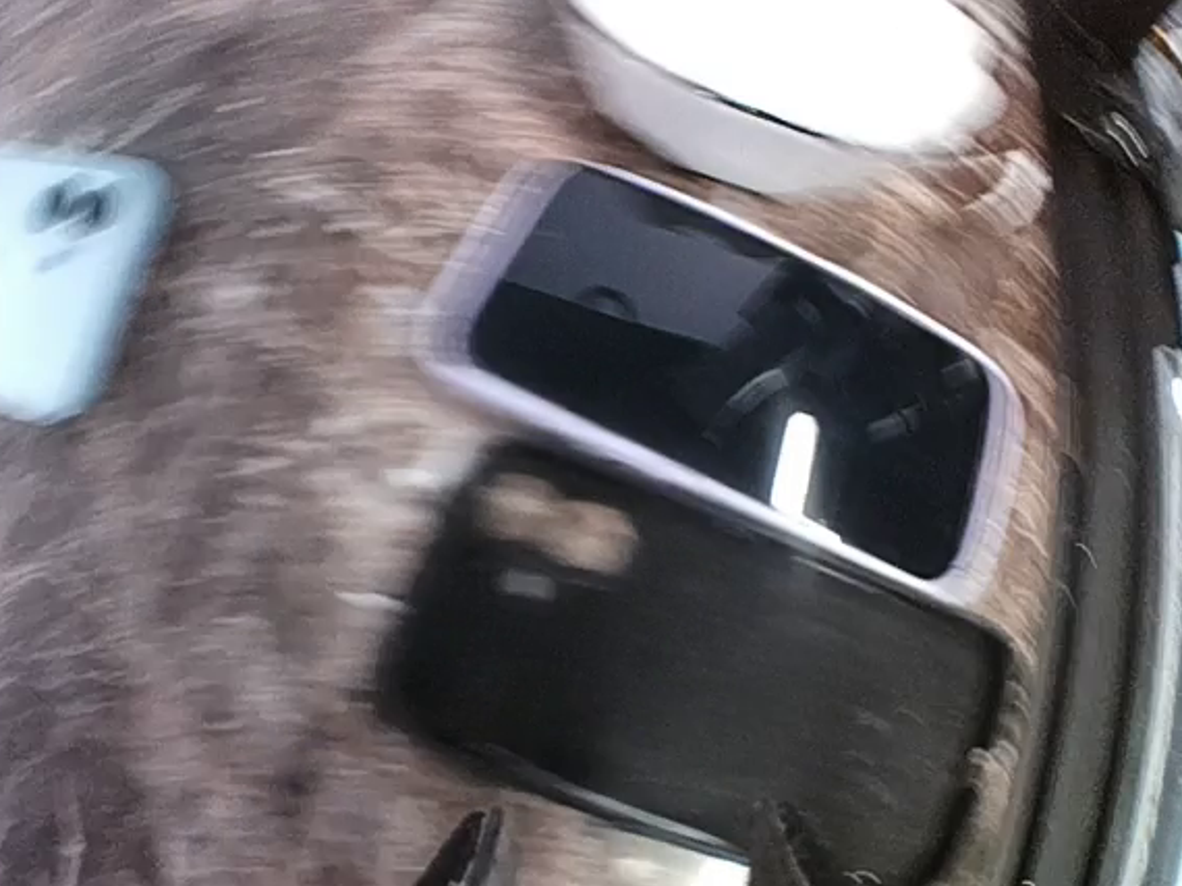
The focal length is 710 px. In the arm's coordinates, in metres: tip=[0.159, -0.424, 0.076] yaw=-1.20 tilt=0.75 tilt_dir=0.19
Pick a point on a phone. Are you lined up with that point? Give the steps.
Phone: at (67, 227)
Where the gripper would land if it went straight down: (589, 786)
Error right in the picture ~ -0.151 m
Error up in the picture ~ 0.136 m
Picture right, in the arm's axes = (cos(yaw), sin(yaw)) = (cos(-1.20), sin(-1.20)) = (0.362, -0.932)
Picture up, in the arm's axes = (-sin(yaw), cos(yaw)) = (0.932, 0.362)
Move = error right * picture right + error up * picture up = -0.151 * (0.362, -0.932) + 0.136 * (0.932, 0.362) = (0.072, 0.190) m
Target = tip + move = (0.159, -0.424) + (0.072, 0.190) = (0.231, -0.234) m
Distance to move = sqrt(0.072**2 + 0.190**2) = 0.203 m
Lined up (within 0.02 m)? 0.203 >= 0.02, so no
